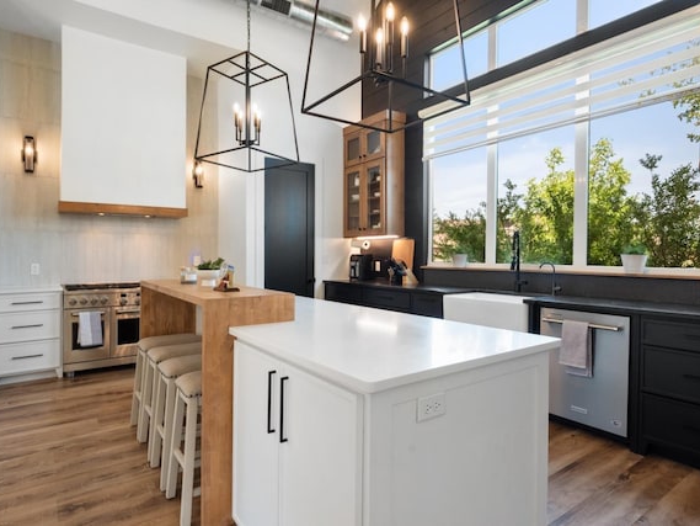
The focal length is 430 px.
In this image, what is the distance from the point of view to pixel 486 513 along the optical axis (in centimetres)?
141

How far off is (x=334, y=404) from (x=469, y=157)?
3.80 metres

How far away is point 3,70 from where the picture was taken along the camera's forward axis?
430 centimetres

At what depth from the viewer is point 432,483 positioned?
1265 mm

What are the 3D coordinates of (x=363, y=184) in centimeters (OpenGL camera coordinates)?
(17, 96, -523)

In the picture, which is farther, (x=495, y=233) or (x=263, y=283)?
(x=263, y=283)

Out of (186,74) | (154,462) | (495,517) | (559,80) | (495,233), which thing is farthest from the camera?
(186,74)

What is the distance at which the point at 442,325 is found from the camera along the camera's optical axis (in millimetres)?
2000

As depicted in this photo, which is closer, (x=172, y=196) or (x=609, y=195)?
(x=609, y=195)

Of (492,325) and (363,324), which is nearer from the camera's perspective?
(363,324)

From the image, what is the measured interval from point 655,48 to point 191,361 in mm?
3702

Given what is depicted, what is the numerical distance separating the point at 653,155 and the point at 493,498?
9.38 ft

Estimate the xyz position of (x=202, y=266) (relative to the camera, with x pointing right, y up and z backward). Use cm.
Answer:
(-87, -2, -255)

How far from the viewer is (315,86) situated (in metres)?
5.59

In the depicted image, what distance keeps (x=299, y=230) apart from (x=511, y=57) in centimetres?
297

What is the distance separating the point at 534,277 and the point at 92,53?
477 cm

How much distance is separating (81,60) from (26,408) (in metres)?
3.24

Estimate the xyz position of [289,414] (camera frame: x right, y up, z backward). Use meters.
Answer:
(-0.21, -0.52, -1.49)

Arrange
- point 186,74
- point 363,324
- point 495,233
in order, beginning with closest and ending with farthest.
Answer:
point 363,324
point 495,233
point 186,74

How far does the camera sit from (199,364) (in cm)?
232

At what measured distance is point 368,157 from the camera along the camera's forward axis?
5172 mm

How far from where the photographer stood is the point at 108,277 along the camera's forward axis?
4861 millimetres

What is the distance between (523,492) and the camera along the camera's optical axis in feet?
5.02
